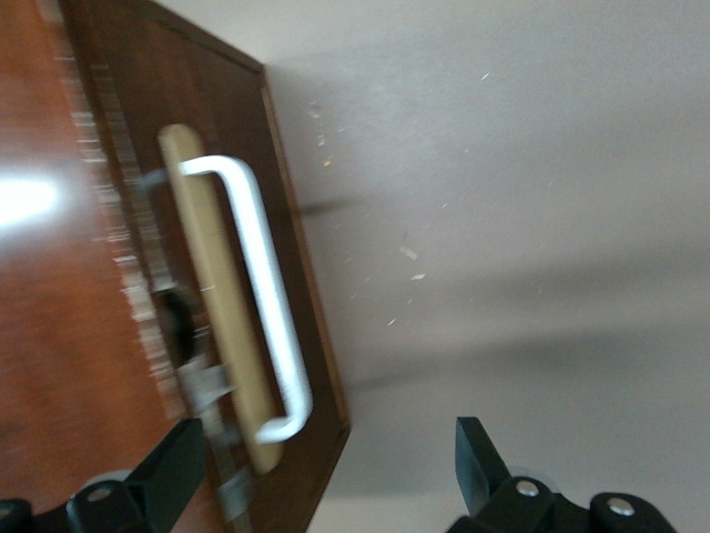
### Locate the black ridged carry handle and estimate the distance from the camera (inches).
No black ridged carry handle in this image.

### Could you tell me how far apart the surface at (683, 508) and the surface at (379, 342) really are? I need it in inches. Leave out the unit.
11.4

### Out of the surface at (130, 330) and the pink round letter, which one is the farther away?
No pink round letter in this image.

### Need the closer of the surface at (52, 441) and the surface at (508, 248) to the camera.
surface at (52, 441)

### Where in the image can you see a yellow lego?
Not in frame.

